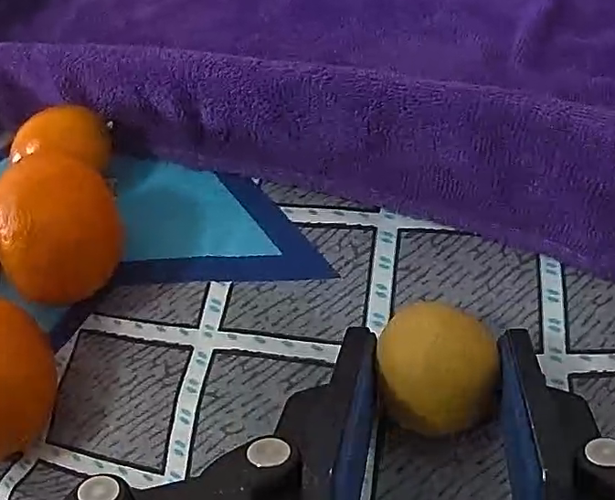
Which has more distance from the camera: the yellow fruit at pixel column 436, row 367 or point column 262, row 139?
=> point column 262, row 139
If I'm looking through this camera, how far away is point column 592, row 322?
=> 12.1 centimetres
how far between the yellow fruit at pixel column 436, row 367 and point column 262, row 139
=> 8.2 centimetres
